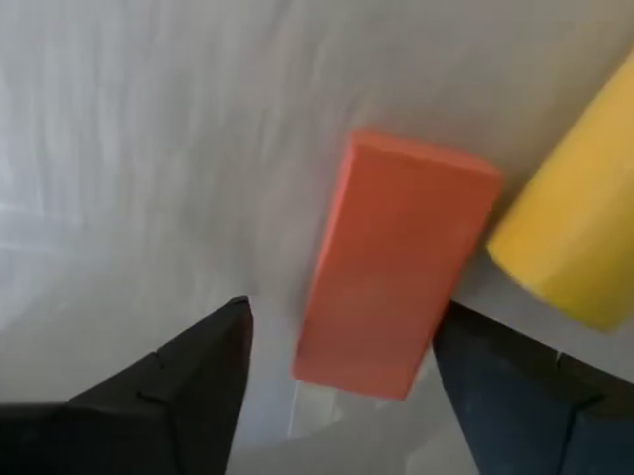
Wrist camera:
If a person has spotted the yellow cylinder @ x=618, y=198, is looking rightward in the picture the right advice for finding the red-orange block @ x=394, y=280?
no
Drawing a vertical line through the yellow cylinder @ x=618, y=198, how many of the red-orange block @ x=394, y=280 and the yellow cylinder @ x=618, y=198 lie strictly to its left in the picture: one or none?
one
